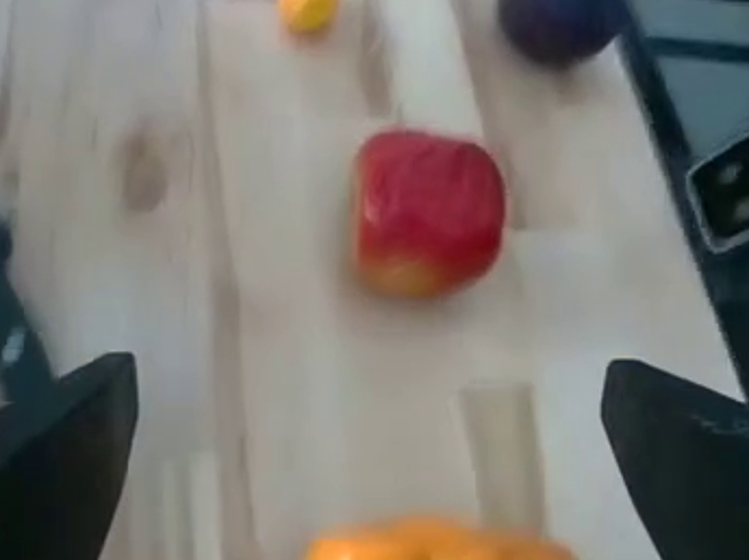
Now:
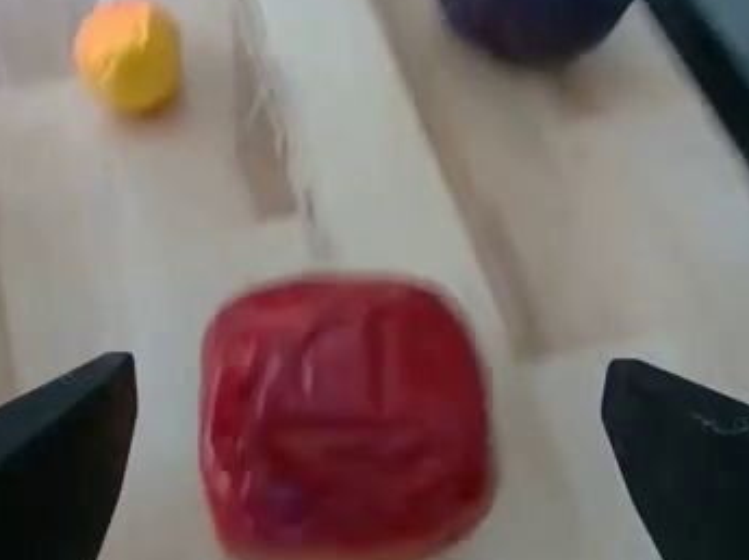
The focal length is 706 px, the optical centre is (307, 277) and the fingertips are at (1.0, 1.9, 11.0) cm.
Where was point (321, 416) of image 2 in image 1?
[426, 189]
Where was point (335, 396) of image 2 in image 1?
[433, 183]
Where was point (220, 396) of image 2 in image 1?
[372, 177]
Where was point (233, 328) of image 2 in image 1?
[376, 150]
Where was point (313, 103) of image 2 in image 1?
[409, 55]
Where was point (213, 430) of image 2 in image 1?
[367, 192]
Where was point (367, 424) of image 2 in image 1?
[449, 196]
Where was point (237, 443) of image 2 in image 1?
[380, 199]
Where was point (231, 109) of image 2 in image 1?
[357, 45]
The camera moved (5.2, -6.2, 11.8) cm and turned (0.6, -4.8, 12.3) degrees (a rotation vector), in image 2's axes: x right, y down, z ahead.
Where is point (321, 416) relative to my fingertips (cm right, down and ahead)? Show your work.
Same point in image 1: (426, 189)
Lens distortion: small
With the camera's turn undone = (426, 189) rotated by (-0.6, 4.8, -12.3) degrees = (466, 165)
Shift in y = 165 - 416 = -251 px
Pixels from centre = 165 - 277 = -112 px
Depth = (focal length * move down - pixels from centre * move ahead) / shift = (706 * (-6.2) - (-112) * 11.8) / (-251) = (-4377.2 - (-1321.6)) / (-251) = -3055.6 / (-251) = 12.2 cm
Right of the camera = (x - centre x) * depth / focal length = (321 - 307) * 12.2 / 706 = 0.2 cm
Down from the camera = (y - centre y) * depth / focal length = (416 - 277) * 12.2 / 706 = 2.4 cm
From the fingertips = (right, down, depth) - fingertips = (0.2, 2.4, 12.2) - (1.0, 1.9, 11.0) = (-0.8, 0.5, 1.2) cm
Between the fingers? maybe
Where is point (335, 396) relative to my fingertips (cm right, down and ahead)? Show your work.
Same point in image 1: (433, 183)
Lens distortion: small
With the camera's turn undone = (433, 183) rotated by (-0.6, 4.8, -12.3) degrees = (472, 157)
Shift in y = 157 - 396 = -239 px
Pixels from centre = 157 - 277 = -120 px
Depth = (focal length * move down - pixels from centre * move ahead) / shift = (706 * (-6.2) - (-120) * 11.8) / (-239) = (-4377.2 - (-1416)) / (-239) = -2961.2 / (-239) = 12.4 cm
Right of the camera = (x - centre x) * depth / focal length = (335 - 307) * 12.4 / 706 = 0.5 cm
Down from the camera = (y - centre y) * depth / focal length = (396 - 277) * 12.4 / 706 = 2.1 cm
From the fingertips = (right, down, depth) - fingertips = (0.5, 2.1, 12.4) - (1.0, 1.9, 11.0) = (-0.5, 0.2, 1.4) cm
Between the fingers? maybe
